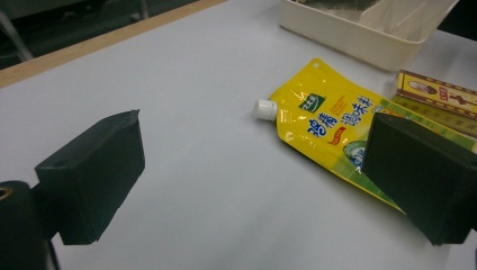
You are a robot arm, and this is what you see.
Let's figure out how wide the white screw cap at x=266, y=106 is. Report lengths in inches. 0.9 in
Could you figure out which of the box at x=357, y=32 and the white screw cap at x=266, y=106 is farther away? the box
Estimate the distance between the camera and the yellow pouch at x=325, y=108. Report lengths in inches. 11.0 in
